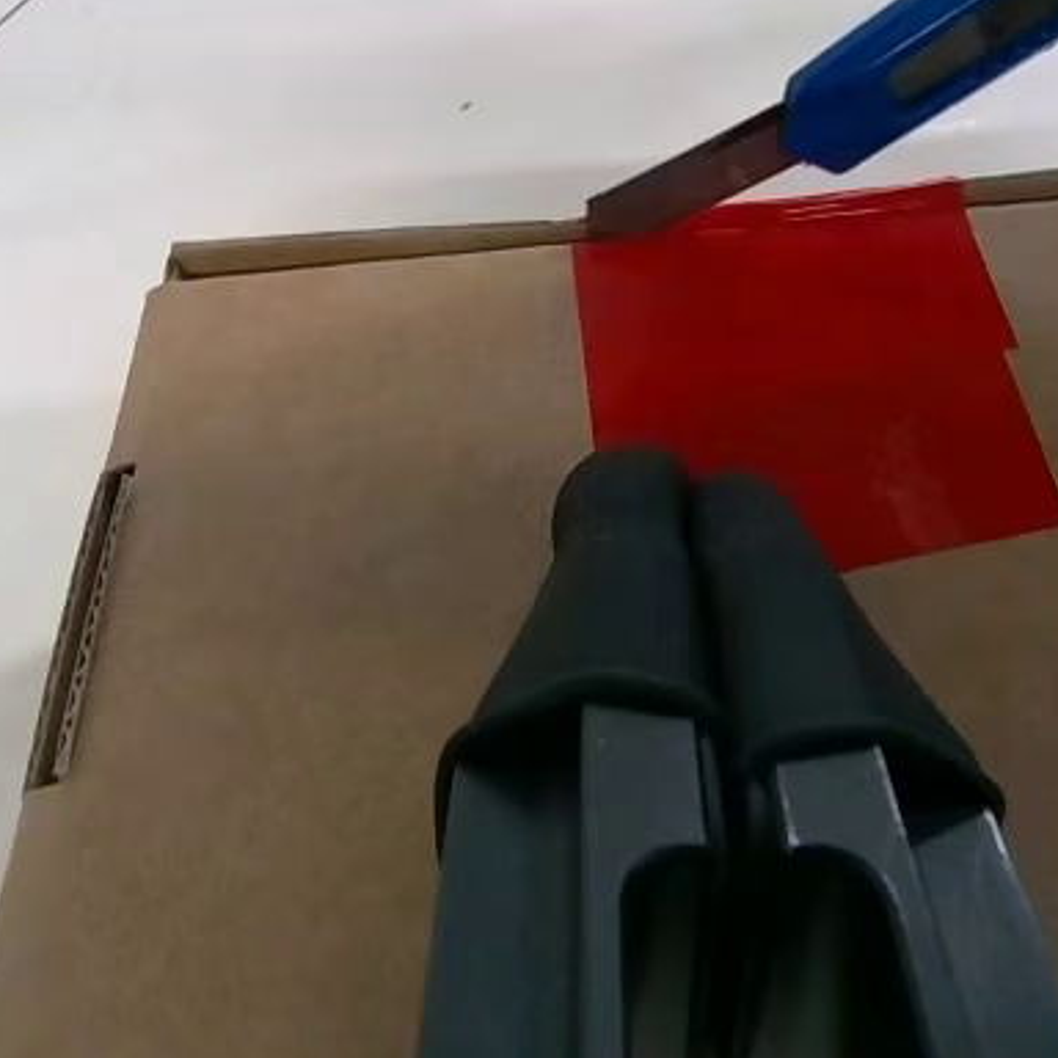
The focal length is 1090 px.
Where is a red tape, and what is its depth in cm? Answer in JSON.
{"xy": [811, 343], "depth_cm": 12.7}
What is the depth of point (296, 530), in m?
0.115
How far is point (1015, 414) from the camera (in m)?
0.118
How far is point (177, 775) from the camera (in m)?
0.100
